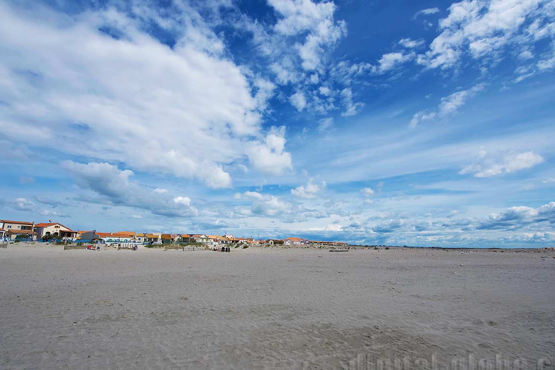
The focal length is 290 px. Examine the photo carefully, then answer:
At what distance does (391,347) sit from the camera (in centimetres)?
813

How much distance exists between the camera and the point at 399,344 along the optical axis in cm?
839

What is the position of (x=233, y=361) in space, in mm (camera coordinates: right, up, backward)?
(-1080, -4247, -6906)

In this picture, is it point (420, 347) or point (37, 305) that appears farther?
point (37, 305)

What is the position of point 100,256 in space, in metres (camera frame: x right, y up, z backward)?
(-23.65, -9.59, -37.55)

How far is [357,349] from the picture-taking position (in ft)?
25.9

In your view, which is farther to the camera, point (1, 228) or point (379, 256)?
point (1, 228)

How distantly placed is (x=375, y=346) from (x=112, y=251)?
53.1m

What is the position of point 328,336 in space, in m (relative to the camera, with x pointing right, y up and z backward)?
(1.50, -4.57, -8.79)

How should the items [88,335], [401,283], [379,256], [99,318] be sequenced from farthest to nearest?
[379,256], [401,283], [99,318], [88,335]

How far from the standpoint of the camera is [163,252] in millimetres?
52570

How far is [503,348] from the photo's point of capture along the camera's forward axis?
841 cm

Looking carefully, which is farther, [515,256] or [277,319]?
[515,256]

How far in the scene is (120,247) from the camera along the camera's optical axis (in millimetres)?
62571

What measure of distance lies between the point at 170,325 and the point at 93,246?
194 ft

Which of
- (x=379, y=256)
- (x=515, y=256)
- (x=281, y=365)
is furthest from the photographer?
(x=515, y=256)

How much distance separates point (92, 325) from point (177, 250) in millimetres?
55263

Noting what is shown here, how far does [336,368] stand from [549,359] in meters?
5.73

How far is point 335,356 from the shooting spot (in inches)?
293

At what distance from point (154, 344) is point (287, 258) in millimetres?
39375

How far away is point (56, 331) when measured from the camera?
8231 mm

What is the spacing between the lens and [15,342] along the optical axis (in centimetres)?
729

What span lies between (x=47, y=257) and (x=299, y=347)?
35.8 metres
